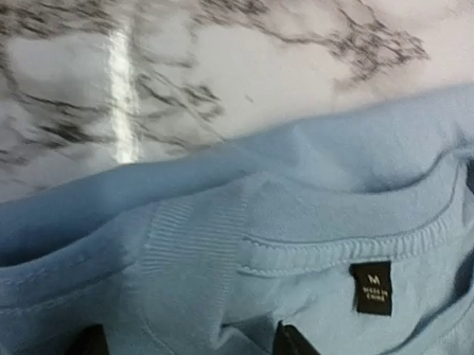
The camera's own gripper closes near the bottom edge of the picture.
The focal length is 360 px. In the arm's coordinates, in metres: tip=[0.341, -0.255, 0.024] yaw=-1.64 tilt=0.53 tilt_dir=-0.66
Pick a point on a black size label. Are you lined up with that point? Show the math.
Black size label: at (371, 287)
Spot straight below the gripper: (183, 335)
Offset right in the image ≈ 0.074 m
Offset up in the image ≈ 0.002 m
Image right, in the arm's axes = (cos(yaw), sin(yaw)) = (cos(-1.64), sin(-1.64)) = (-0.069, -0.998)
Image up, in the arm's axes = (-sin(yaw), cos(yaw)) = (0.998, -0.069)
Move = offset right · image right + offset up · image up = 0.074 · (-0.069, -0.998) + 0.002 · (0.998, -0.069) = (-0.003, -0.074) m
Goal = tip + move = (0.341, -0.255) + (-0.003, -0.074) = (0.338, -0.329) m
Length of the move = √((-0.003)² + (-0.074)²) = 0.074 m
Lined up (within 0.02 m)? 0.074 ≥ 0.02, so no
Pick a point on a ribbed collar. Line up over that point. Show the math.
Ribbed collar: at (339, 248)
Spot straight below the gripper: (183, 335)
Offset right in the image ≈ 0.057 m
Offset up in the image ≈ 0.021 m
Image right, in the arm's axes = (cos(yaw), sin(yaw)) = (cos(-1.64), sin(-1.64)) = (-0.069, -0.998)
Image up, in the arm's axes = (-sin(yaw), cos(yaw)) = (0.998, -0.069)
Move = offset right · image right + offset up · image up = 0.057 · (-0.069, -0.998) + 0.021 · (0.998, -0.069) = (0.017, -0.058) m
Goal = tip + move = (0.341, -0.255) + (0.017, -0.058) = (0.358, -0.313) m
Length of the move = √(0.017² + (-0.058)²) = 0.060 m
Lined up to begin with (within 0.02 m)? 0.060 ≥ 0.02, so no
